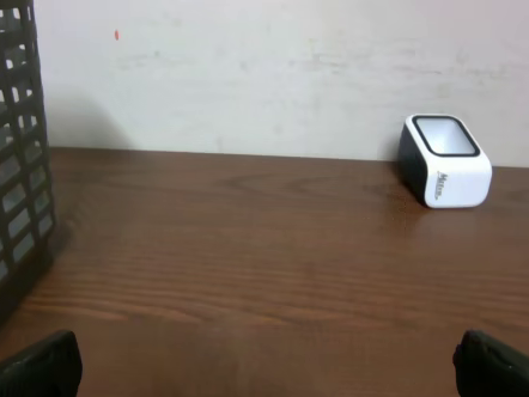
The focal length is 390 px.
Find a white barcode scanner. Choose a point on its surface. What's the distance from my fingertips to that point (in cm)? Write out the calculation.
Where the fingertips would meet: at (261, 353), depth ~ 9.5 cm
White barcode scanner: at (444, 162), depth ~ 47.3 cm
Forward = object depth - fingertip depth = 47.3 - 9.5 = 37.8 cm
Right of the fingertips ~ 22.0 cm
Down from the fingertips ~ -10.0 cm
Straight-line distance = sqrt(forward**2 + right**2 + down**2) = sqrt(37.8**2 + 22.0**2 + (-10.0)**2) = 44.9 cm
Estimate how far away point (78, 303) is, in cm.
33.3
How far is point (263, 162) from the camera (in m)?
0.597
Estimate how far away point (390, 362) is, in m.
0.297
